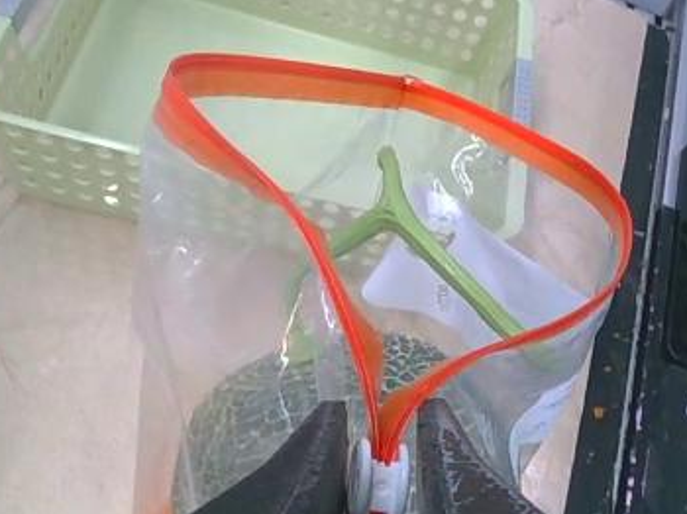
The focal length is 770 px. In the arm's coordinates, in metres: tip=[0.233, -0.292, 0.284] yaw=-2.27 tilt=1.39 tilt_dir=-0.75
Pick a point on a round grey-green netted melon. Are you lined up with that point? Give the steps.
Round grey-green netted melon: pixel (264, 399)
Going straight down, the gripper lands at: (381, 415)
Offset right in the picture ≈ -0.022 m
Offset up in the picture ≈ 0.015 m
Picture right, in the arm's axes = (cos(yaw), sin(yaw)) = (cos(-2.27), sin(-2.27)) = (-0.644, -0.765)
Picture up, in the arm's axes = (-sin(yaw), cos(yaw)) = (0.765, -0.644)
Move = offset right · picture right + offset up · picture up = -0.022 · (-0.644, -0.765) + 0.015 · (0.765, -0.644) = (0.026, 0.007) m
Target = tip + move = (0.233, -0.292) + (0.026, 0.007) = (0.259, -0.285) m
Length of the move = √(0.026² + 0.007²) = 0.027 m
Lined up (within 0.02 m)? 0.027 ≥ 0.02, so no
